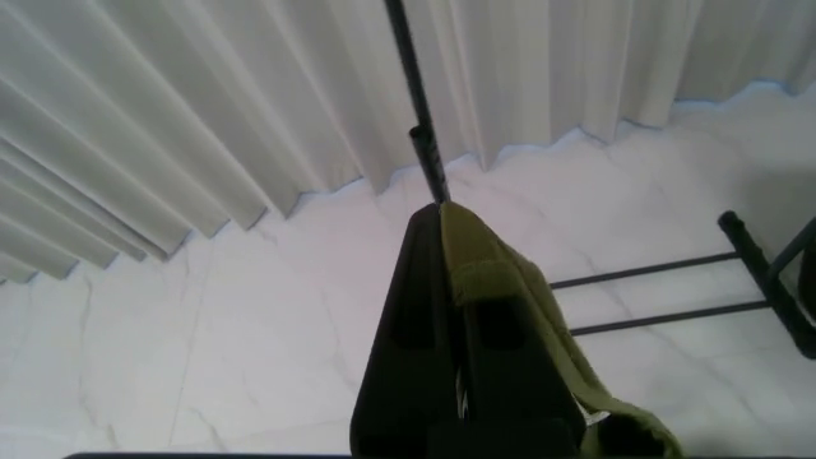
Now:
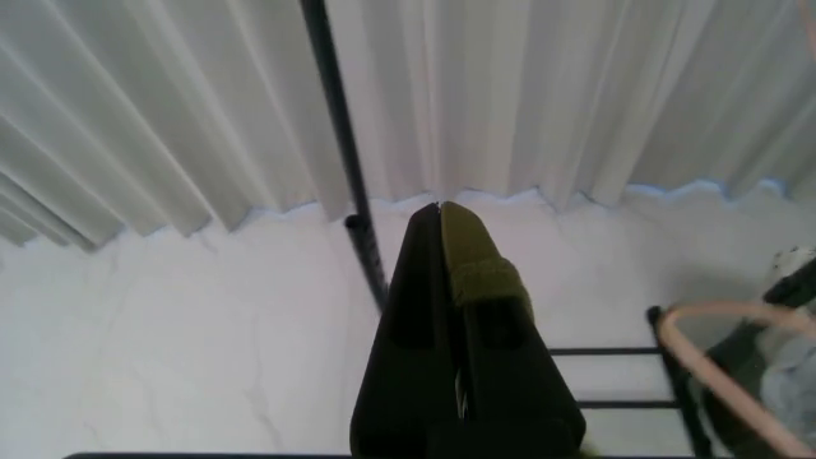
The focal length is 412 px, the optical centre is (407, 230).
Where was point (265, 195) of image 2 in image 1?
[314, 178]
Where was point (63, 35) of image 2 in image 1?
[117, 49]
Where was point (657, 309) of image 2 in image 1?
[731, 213]
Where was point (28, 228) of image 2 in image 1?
[110, 249]
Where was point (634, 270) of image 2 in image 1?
[696, 183]
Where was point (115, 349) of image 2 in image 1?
[203, 341]
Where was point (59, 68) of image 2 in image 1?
[118, 82]
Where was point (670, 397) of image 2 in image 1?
[758, 297]
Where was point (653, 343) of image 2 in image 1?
[731, 248]
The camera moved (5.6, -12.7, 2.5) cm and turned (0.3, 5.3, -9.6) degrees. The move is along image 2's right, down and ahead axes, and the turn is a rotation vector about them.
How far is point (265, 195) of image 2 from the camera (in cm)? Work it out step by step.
In image 1: (314, 178)
Lens distortion: small
Without the rotation = (314, 178) rotated by (-0.3, -5.3, 9.6) degrees = (283, 161)
Parallax in y = 161 - 195 = -34 px
Pixels from centre = 161 - 230 = -69 px
Depth = (focal length · move down - pixels from centre · move ahead) / parallax = (412 · (-12.7) - (-69) · 2.5) / (-34) = (-5232.4 - (-172.5)) / (-34) = -5059.9 / (-34) = 148.8 cm
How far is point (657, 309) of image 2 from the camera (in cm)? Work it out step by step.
In image 1: (731, 213)
Lens distortion: small
Without the rotation = (731, 213) rotated by (-0.3, -5.3, 9.6) degrees = (672, 264)
Parallax in y = 264 - 309 = -45 px
Pixels from centre = 264 - 230 = 34 px
Depth = (focal length · move down - pixels from centre · move ahead) / parallax = (412 · (-12.7) - 34 · 2.5) / (-45) = (-5232.4 - 85) / (-45) = -5317.4 / (-45) = 118.2 cm
